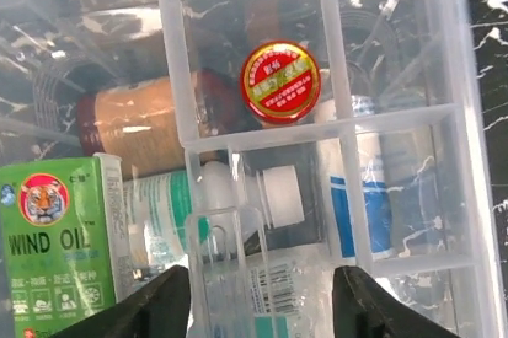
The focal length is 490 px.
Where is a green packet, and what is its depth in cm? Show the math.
Pixel: (67, 248)
Opposite edges: (4, 257), (128, 242)
Size in pixels = sqrt((128 - 4)^2 + (257 - 242)^2) = 125 px
True size: about 3.6 cm
Distance = focal length * true size / size in pixels = 490 * 3.6 / 125 = 14.1 cm
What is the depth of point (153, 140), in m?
0.219
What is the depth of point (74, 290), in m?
0.139
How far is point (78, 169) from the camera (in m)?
0.140
